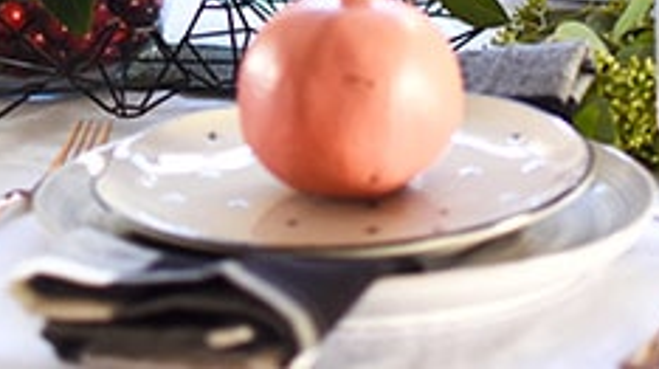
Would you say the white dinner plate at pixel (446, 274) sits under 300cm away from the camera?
Yes.
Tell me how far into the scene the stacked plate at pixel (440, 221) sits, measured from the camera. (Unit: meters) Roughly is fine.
About 1.47m.
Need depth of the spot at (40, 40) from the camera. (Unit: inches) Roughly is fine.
About 70in.
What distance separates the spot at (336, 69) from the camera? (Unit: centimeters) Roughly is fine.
About 148cm.
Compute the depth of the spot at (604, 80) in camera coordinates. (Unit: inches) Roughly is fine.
About 66in.
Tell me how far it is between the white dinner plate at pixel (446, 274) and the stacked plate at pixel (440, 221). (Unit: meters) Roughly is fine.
About 0.06m.
